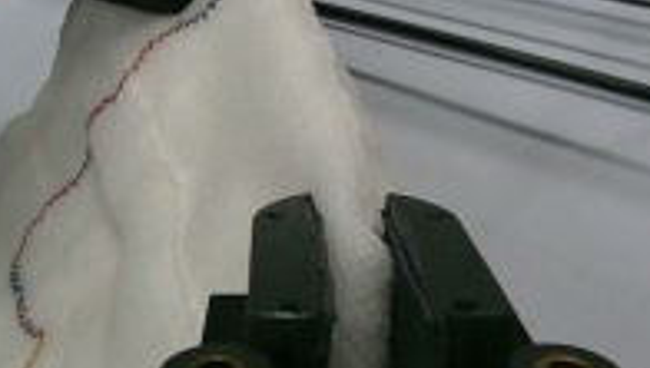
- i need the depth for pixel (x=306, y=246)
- about 8.9 centimeters
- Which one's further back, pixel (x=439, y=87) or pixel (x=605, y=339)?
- pixel (x=439, y=87)
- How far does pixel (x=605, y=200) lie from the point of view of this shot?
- about 19.2 centimeters
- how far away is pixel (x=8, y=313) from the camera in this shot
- about 18.6 centimeters
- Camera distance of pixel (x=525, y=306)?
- about 17.4 centimeters
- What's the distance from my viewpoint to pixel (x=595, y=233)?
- about 18.5 centimeters
